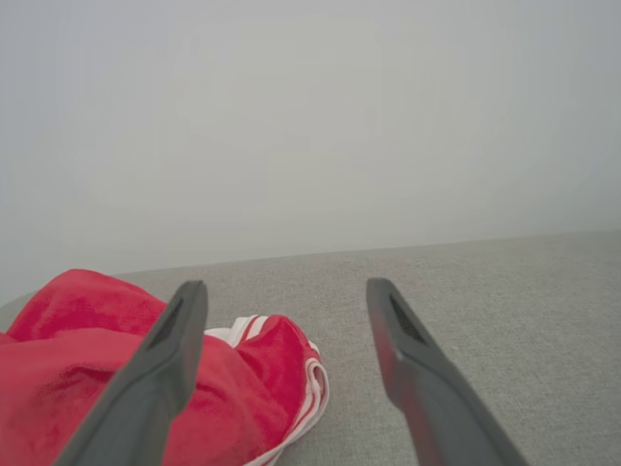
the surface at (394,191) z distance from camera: 584 mm
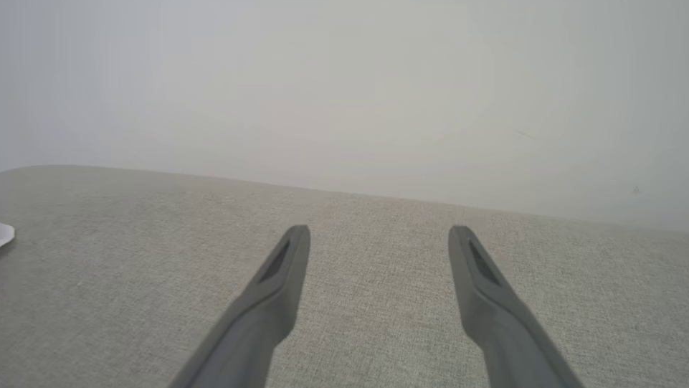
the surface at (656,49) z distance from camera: 338 mm
